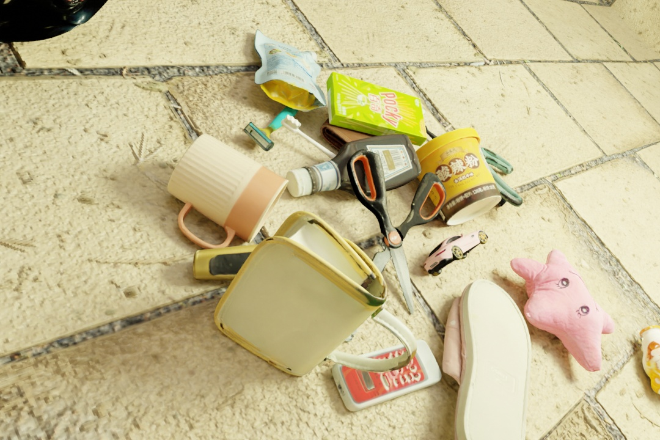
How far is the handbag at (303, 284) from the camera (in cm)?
54.3
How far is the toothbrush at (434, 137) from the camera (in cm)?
97.6
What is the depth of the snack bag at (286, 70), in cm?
85.7
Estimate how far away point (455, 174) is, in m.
0.802
